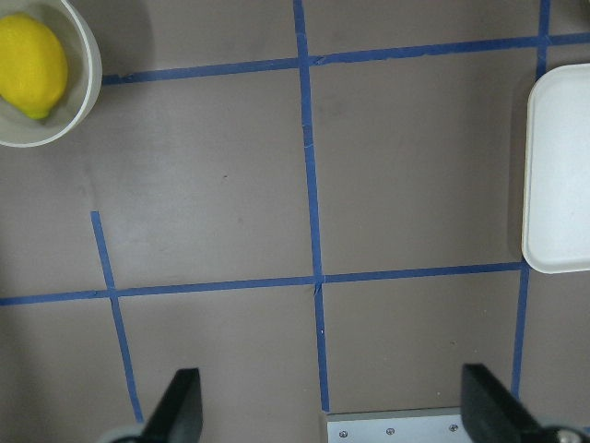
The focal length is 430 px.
(1) How far back from the lens is the lemon at 29,65?
(A) 0.185 metres
(B) 0.383 metres
(C) 1.644 metres
(D) 0.794 metres
Solution: B
(2) please estimate depth for the spot at pixel 95,236
(A) 0.279 metres
(B) 0.492 metres
(C) 0.158 metres
(D) 0.867 metres
Solution: B
(3) Distance of the spot at pixel 457,244 from the lens?
(A) 0.894 metres
(B) 0.485 metres
(C) 0.263 metres
(D) 0.143 metres
Solution: B
(4) The spot at pixel 517,13 further away than the spot at pixel 397,260?
(A) No
(B) Yes
Solution: A
(5) Checking: how far is the spot at pixel 363,180 from my camera right now?
(A) 1.023 metres
(B) 2.250 metres
(C) 0.465 metres
Solution: C
(6) camera to the spot at pixel 52,173 distance pls
(A) 0.235 metres
(B) 0.947 metres
(C) 0.472 metres
Solution: C
(7) what is distance between the spot at pixel 457,244 and the lemon at 29,65
(A) 0.098 metres
(B) 0.464 metres
(C) 0.045 metres
(D) 0.213 metres
Solution: B
(8) Camera-to-spot at pixel 330,334 range?
(A) 1.140 metres
(B) 0.523 metres
Solution: B
